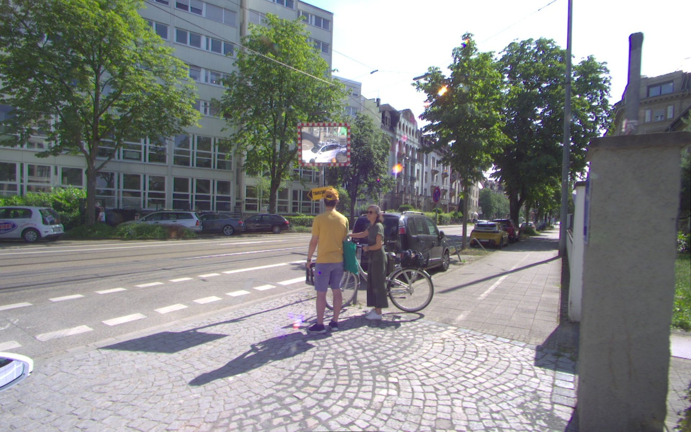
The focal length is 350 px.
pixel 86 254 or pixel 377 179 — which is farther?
pixel 377 179

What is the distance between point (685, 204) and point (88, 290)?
820 cm

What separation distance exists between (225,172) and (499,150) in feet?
81.5

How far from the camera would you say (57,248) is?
41.6ft

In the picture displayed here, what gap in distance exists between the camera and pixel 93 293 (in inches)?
245

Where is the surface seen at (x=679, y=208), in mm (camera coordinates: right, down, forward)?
(2000, -82, 2118)

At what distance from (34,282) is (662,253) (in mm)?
9348

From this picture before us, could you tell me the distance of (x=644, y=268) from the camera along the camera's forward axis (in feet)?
7.21

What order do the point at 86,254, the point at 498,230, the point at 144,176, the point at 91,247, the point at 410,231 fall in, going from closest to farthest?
1. the point at 410,231
2. the point at 86,254
3. the point at 91,247
4. the point at 498,230
5. the point at 144,176

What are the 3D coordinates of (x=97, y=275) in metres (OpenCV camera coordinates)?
(-5.51, 1.13, 7.84)

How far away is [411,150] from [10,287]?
213 feet

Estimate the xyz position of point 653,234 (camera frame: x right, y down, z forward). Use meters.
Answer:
(1.90, 0.07, 2.18)

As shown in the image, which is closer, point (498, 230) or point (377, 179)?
point (498, 230)

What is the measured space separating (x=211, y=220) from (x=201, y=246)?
8.56m

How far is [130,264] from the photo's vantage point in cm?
947

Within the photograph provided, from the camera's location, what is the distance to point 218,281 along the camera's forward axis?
7812mm

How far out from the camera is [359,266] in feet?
15.0

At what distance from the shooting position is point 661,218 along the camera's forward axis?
85.6 inches

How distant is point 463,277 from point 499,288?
1.55m

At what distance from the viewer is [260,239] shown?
1964cm

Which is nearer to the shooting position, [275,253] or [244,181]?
[275,253]

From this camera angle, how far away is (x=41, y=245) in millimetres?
13579

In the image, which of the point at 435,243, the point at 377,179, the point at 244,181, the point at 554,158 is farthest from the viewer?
the point at 377,179
